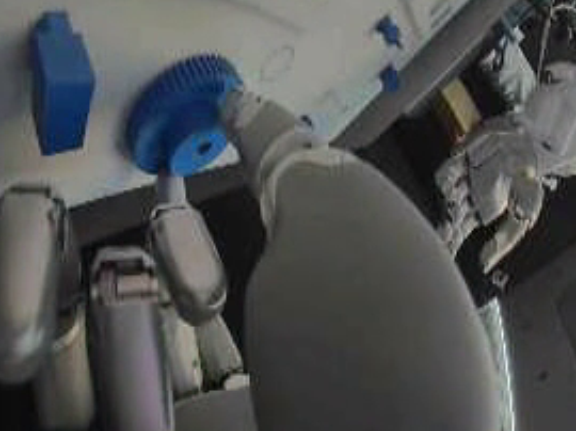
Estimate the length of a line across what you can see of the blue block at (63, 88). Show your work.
Physical size ≈ 3.3 cm
Edge pixels: (56, 10), (69, 151)
Size in the image = √((69 − 56)² + (151 − 10)²) = 142 px
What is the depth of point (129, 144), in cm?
12.2
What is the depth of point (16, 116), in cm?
7.7
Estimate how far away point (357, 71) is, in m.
0.24
